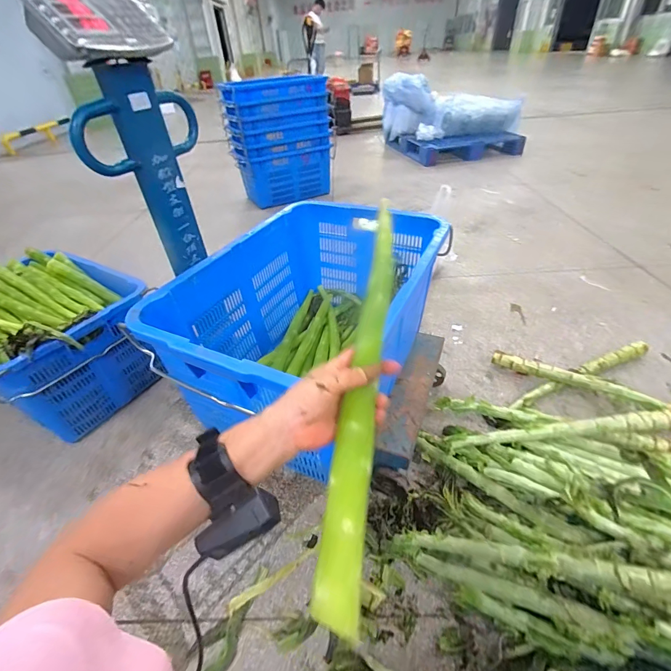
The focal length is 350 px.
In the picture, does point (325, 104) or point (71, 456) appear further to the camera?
point (325, 104)

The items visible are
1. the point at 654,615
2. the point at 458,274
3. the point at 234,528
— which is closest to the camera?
the point at 234,528

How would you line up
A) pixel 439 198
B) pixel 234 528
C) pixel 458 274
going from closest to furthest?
pixel 234 528 < pixel 439 198 < pixel 458 274

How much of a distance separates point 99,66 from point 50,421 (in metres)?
0.94

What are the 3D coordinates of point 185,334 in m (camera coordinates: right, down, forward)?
(-0.334, -0.002, 0.784)

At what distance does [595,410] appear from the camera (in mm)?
1098

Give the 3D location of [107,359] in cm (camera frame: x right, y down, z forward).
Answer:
(-71.3, 7.4, 109.9)

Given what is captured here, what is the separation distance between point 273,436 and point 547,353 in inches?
50.20

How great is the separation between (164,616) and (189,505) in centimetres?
68.0

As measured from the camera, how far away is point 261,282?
99.8 cm

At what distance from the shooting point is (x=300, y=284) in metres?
1.18

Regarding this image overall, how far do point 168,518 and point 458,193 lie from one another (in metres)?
2.42

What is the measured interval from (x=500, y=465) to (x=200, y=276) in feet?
2.86

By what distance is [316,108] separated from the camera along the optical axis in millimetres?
2454

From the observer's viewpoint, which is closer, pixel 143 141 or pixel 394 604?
pixel 394 604

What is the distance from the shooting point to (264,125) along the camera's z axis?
94.60 inches

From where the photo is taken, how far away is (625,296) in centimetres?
152.6

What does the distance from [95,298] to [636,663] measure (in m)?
1.65

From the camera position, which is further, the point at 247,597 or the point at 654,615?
the point at 247,597

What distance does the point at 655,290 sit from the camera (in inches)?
60.25

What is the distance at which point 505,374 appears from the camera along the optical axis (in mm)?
1250

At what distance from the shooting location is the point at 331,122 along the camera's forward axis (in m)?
2.49

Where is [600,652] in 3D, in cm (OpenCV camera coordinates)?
(46.2, 55.2, 61.3)
